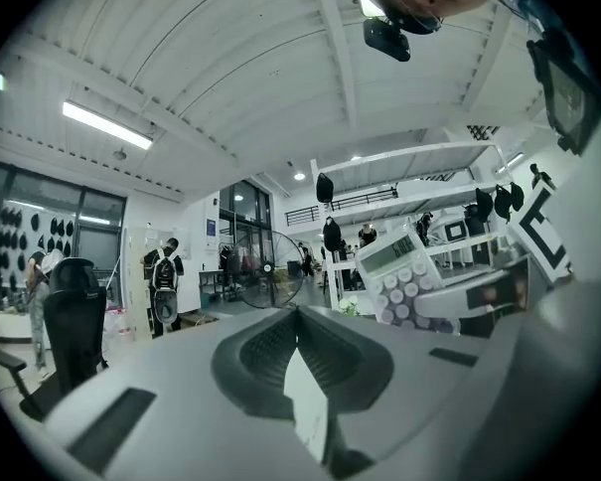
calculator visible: Yes
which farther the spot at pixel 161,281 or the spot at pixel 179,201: spot at pixel 179,201
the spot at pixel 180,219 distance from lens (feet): 9
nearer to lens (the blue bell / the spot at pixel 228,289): No blue bell visible
